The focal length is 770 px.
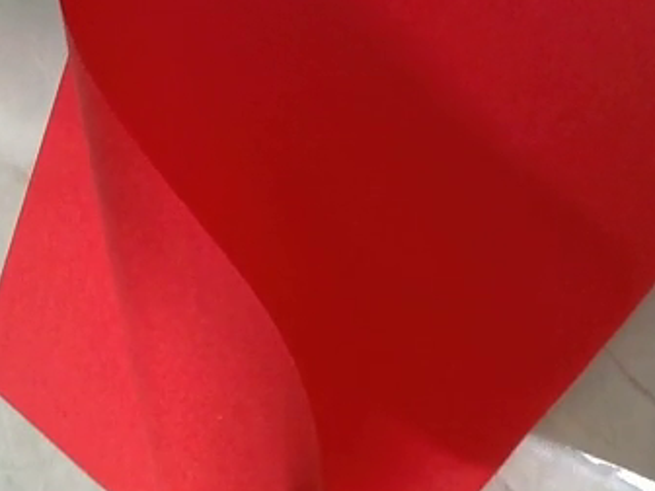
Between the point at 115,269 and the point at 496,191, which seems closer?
the point at 496,191

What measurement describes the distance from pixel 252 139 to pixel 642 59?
5.3 centimetres

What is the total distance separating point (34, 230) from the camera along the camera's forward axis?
0.142m

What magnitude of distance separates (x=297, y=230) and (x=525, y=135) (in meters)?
0.035

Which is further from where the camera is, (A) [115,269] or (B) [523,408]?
(A) [115,269]

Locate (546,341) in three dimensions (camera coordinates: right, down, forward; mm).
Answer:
(29, 13, 103)

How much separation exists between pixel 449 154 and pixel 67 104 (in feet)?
0.224

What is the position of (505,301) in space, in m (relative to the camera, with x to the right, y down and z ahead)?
(0.024, 0.008, 0.104)

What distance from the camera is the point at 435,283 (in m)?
0.107

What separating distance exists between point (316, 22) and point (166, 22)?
0.025 m

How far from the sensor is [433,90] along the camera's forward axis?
10.0 centimetres

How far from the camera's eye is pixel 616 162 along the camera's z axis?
0.094m

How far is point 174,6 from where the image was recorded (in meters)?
0.114

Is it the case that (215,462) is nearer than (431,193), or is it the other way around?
(431,193)

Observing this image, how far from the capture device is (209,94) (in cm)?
11.5

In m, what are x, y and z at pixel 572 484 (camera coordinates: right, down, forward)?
(0.034, 0.034, 0.108)

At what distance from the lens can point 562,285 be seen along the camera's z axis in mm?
100

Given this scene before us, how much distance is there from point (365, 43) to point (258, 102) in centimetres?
1.8

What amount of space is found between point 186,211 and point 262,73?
0.026m

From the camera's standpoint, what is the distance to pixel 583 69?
93 mm

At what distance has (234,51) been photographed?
0.111 meters
